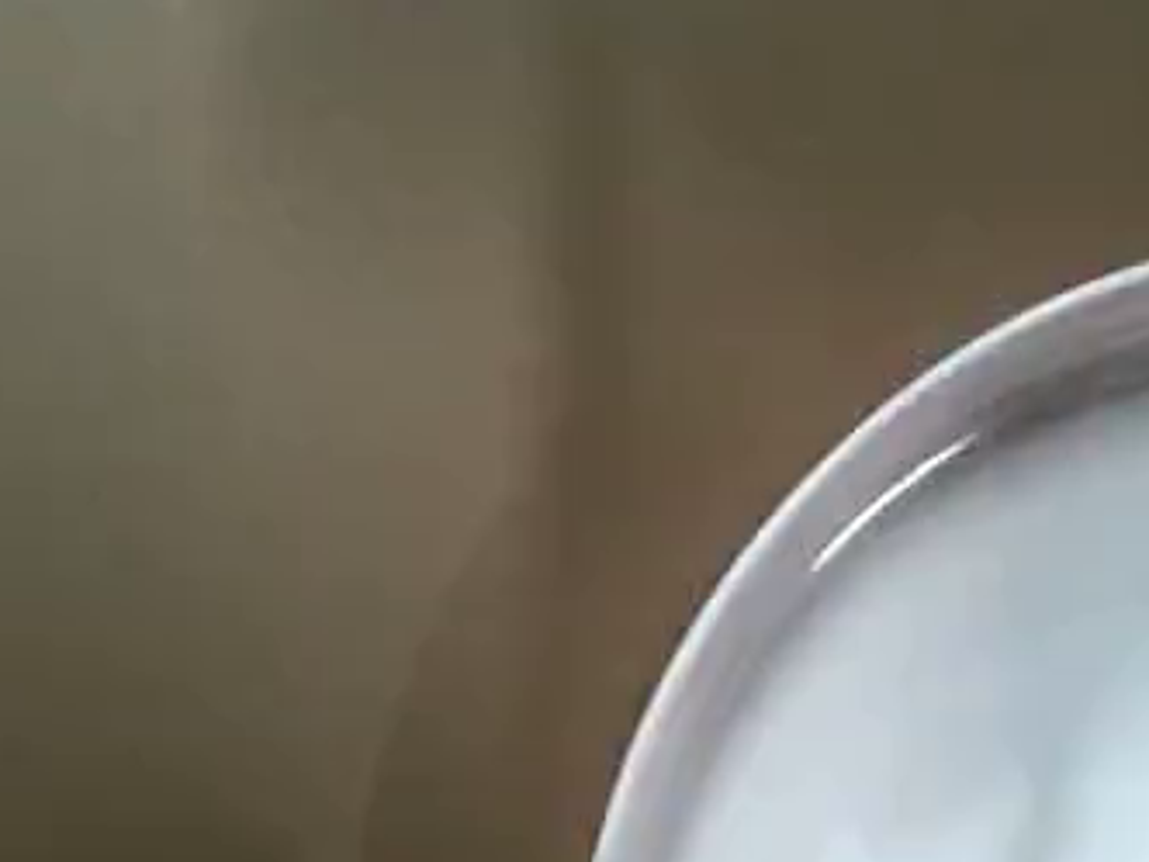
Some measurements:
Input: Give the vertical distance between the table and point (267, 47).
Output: 0.000 metres
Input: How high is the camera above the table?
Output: 0.150 metres
